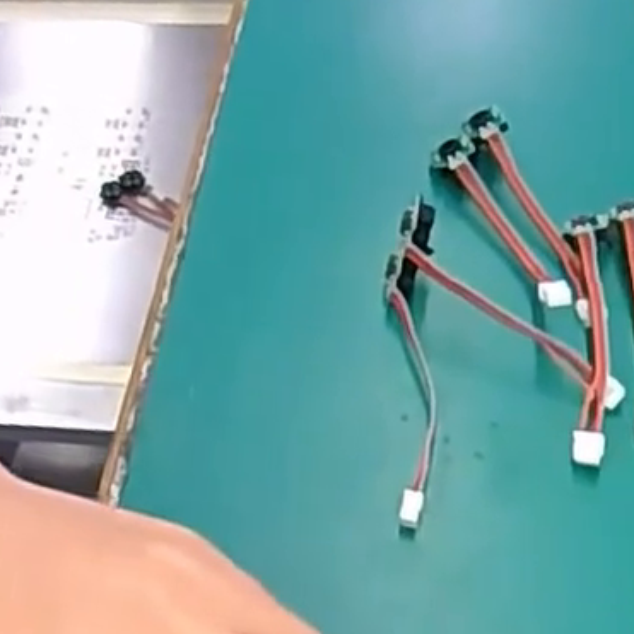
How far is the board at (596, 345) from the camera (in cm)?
33.2
